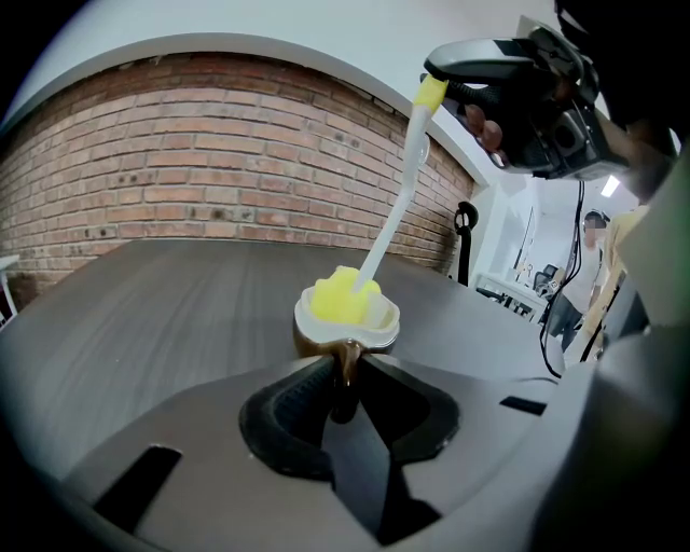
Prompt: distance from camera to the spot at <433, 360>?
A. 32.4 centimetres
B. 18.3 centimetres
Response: B

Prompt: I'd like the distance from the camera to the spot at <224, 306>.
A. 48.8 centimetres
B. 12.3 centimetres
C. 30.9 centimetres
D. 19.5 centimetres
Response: D

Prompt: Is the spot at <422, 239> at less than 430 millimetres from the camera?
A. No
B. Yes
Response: A

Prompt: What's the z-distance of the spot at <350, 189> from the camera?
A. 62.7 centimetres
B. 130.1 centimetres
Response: A

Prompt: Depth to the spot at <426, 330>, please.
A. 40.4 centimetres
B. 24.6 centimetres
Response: B

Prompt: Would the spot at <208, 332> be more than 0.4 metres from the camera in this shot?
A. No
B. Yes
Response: A

